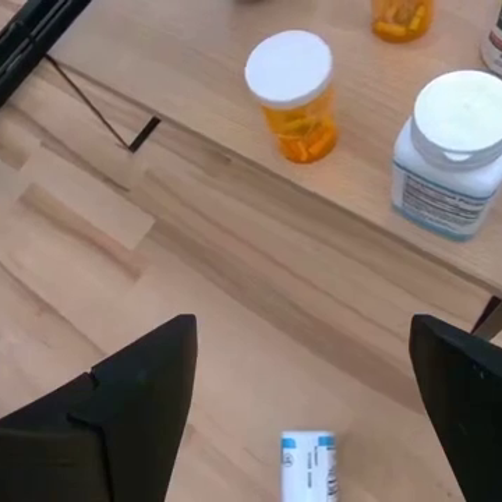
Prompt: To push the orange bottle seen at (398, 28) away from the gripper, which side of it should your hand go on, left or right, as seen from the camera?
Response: left

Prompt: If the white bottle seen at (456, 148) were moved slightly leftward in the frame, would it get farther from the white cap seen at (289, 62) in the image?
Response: no

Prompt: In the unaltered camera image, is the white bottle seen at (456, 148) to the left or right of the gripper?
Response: right

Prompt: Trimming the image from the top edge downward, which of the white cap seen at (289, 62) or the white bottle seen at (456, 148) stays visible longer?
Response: the white bottle

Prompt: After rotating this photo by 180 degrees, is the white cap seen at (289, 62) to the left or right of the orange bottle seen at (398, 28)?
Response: right

